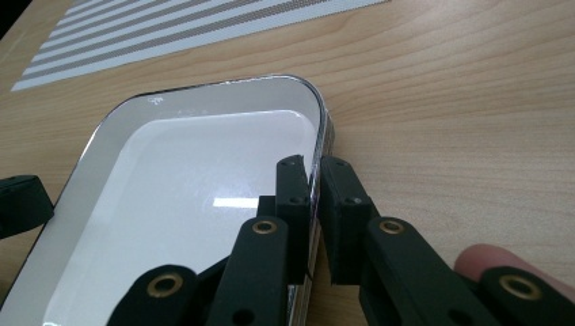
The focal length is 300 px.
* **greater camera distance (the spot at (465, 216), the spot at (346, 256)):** The spot at (465, 216).
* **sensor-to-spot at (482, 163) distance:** 11.7 centimetres.
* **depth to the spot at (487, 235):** 10.6 centimetres.
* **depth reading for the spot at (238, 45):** 21.9 centimetres.
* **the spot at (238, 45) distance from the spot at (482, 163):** 17.6 centimetres.
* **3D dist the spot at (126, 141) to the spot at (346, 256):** 17.5 centimetres.
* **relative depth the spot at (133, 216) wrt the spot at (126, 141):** -2.8 centimetres.
